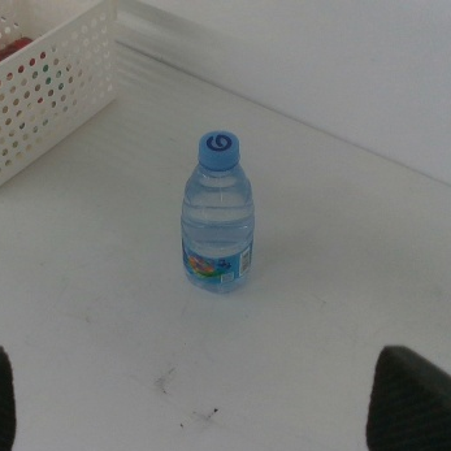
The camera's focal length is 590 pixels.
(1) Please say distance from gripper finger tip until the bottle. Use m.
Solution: 0.356 m
